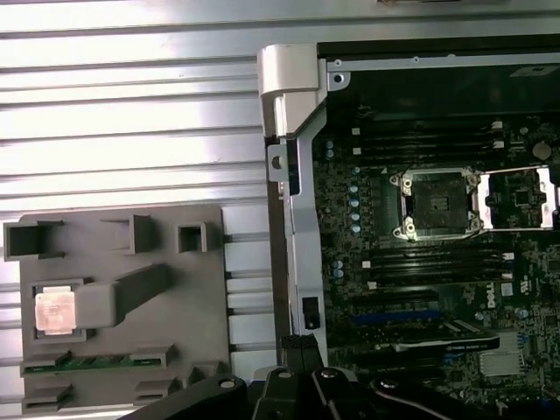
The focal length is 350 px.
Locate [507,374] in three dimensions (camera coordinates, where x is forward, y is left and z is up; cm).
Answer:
(35.9, -24.0, -16.8)

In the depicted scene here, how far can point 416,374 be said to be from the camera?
358mm

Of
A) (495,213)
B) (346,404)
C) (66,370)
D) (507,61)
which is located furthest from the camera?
(495,213)

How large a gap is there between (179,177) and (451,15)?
0.360 metres

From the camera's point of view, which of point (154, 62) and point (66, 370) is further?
point (154, 62)

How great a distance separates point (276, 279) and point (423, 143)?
21.2 cm

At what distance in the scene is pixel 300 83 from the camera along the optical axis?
0.215 m

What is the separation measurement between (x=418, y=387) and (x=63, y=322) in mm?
368

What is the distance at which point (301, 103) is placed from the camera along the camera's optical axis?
0.217m

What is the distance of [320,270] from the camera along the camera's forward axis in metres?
0.212

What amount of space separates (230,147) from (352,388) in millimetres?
317

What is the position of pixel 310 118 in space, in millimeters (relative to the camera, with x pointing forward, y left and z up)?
(224, -21, 61)

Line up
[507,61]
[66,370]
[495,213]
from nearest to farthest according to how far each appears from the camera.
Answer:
[507,61]
[66,370]
[495,213]

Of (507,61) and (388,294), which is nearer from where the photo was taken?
(507,61)

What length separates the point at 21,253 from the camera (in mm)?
344

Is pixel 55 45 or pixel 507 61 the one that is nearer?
pixel 507 61

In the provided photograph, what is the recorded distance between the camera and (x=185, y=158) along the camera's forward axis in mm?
383

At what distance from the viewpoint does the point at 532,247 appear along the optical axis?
1.206 feet

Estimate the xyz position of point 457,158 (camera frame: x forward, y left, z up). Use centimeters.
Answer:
(36.5, -18.9, 5.8)

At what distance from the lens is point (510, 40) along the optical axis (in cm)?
21.7

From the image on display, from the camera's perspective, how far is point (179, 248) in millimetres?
336

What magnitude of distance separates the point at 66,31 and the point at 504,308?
22.34 inches

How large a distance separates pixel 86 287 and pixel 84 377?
0.647ft
